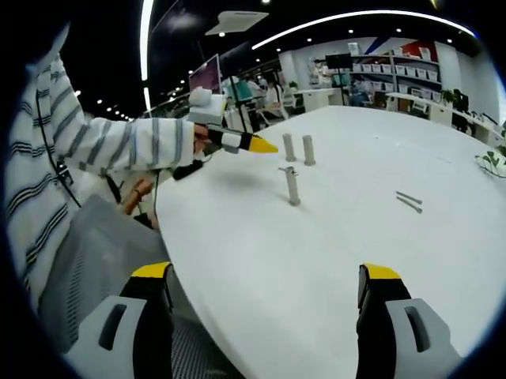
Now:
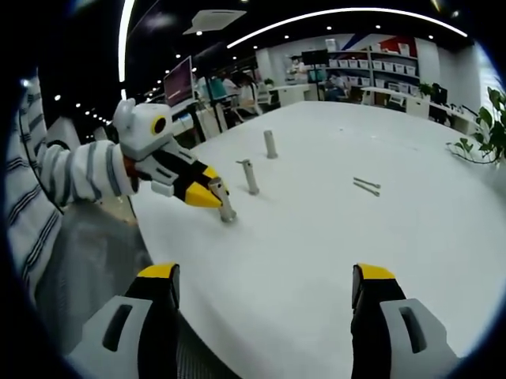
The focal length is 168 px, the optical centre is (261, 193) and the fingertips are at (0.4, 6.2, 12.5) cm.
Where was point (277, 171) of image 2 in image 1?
[317, 180]
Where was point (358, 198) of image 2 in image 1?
[403, 214]
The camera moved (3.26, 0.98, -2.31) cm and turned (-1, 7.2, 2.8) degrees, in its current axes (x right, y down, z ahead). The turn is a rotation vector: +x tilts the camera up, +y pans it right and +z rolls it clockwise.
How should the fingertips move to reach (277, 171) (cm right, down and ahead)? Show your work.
Match in image 1: (317, 180)
Lens distortion: too large to triangulate
Depth by eye ≈ 33.8 cm
Right of the camera ≈ 3.4 cm
Down from the camera ≈ -4.3 cm
Offset = (right, down, depth) − fingertips = (3.4, -4.3, 33.8) − (0.4, 6.2, 12.5) = (3.0, -10.5, 21.3) cm
Would closing now pinch that exact spot? no
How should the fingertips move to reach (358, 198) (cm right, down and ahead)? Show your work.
Match in image 1: (403, 214)
Lens distortion: too large to triangulate
Depth by eye ≈ 23.0 cm
Right of the camera ≈ 15.1 cm
Down from the camera ≈ 0.8 cm
Offset = (right, down, depth) − fingertips = (15.1, 0.8, 23.0) − (0.4, 6.2, 12.5) = (14.7, -5.4, 10.5) cm
Would closing now pinch that exact spot? no
